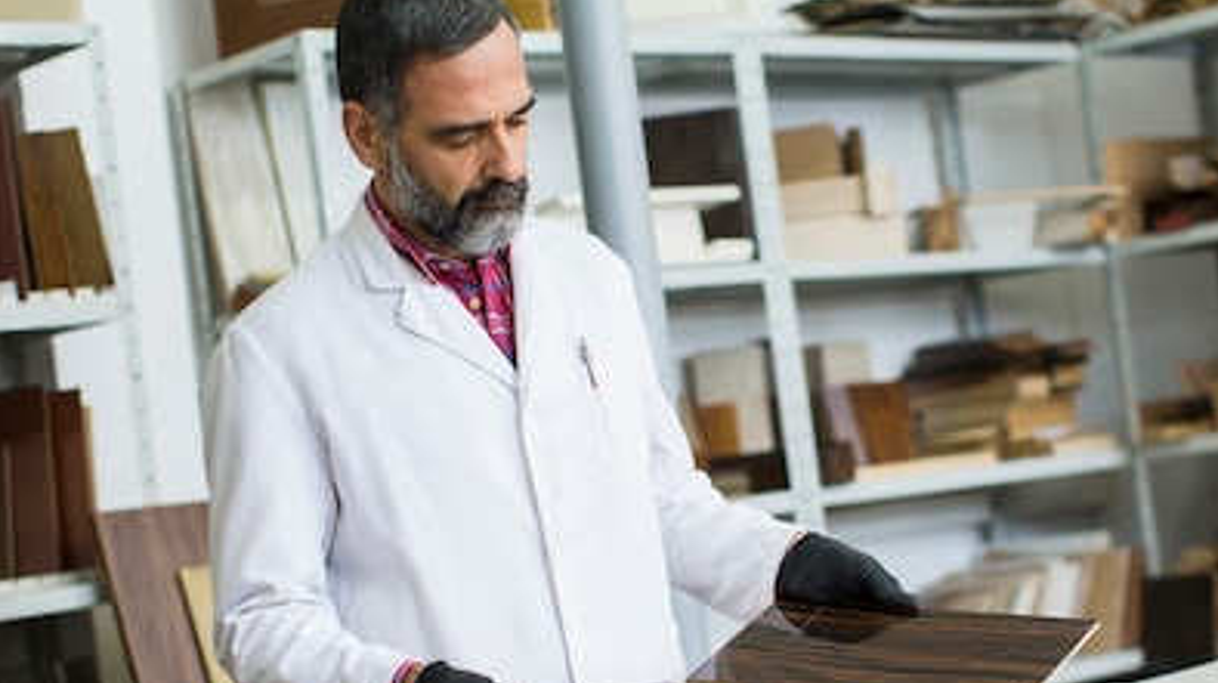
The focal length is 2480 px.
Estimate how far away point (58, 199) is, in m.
4.039
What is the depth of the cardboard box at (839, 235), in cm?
516.0
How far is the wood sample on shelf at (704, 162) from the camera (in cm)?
498.4
